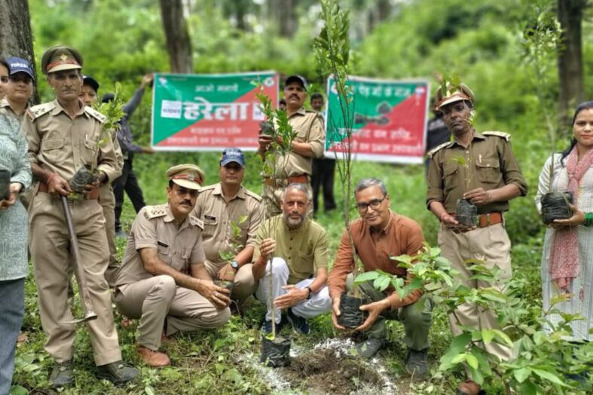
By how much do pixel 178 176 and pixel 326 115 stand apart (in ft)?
8.47

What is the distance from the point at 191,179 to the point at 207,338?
1.18m

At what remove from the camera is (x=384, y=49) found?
19531 mm

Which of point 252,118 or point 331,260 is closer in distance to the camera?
point 331,260

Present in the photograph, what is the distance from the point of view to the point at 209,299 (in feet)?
13.5

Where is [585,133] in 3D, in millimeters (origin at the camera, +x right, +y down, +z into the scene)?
(1845, -411, 3623)

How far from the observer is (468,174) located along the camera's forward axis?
12.9 ft

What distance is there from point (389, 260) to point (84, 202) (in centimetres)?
210

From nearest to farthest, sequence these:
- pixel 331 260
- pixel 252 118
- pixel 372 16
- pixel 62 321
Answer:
pixel 62 321 → pixel 331 260 → pixel 252 118 → pixel 372 16

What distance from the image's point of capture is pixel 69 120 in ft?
12.1

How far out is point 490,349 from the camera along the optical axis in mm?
3893

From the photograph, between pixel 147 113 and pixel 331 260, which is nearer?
pixel 331 260

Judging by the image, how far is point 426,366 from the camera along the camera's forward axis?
12.9ft

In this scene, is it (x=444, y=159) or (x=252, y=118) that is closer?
(x=444, y=159)

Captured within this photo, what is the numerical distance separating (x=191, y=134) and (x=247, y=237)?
11.6 ft

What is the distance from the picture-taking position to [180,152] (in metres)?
9.02

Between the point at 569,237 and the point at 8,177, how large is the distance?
3420mm

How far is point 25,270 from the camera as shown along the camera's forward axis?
322 cm

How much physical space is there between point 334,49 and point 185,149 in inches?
185

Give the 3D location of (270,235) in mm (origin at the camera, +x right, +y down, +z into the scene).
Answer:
(-210, 303, 4520)

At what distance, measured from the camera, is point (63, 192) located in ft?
11.4

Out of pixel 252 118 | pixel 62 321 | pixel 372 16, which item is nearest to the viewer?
pixel 62 321

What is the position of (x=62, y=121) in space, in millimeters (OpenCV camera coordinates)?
(-1515, -490, 3674)
